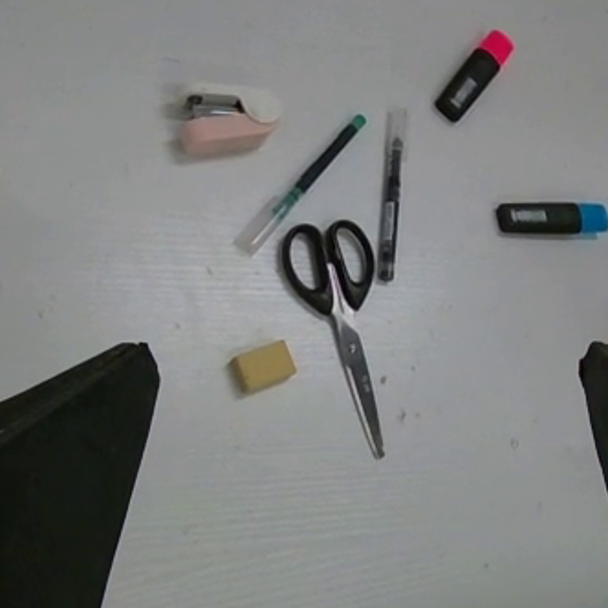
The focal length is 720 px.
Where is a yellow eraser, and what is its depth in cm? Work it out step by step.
Pixel: (268, 365)
Edges: (236, 378), (290, 357)
Span in pixels = sqrt((290 - 236)**2 + (378 - 357)**2) = 58 px
True span ~ 3.4 cm
Distance from the camera = focal length * true span / span in pixels = 720 * 3.4 / 58 = 42.2 cm
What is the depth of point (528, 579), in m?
0.470
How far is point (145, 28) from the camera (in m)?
0.468
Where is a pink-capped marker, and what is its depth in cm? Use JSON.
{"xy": [488, 59], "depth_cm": 58.8}
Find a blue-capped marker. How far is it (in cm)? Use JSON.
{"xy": [521, 218], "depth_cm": 55.4}
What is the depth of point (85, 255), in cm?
40.4
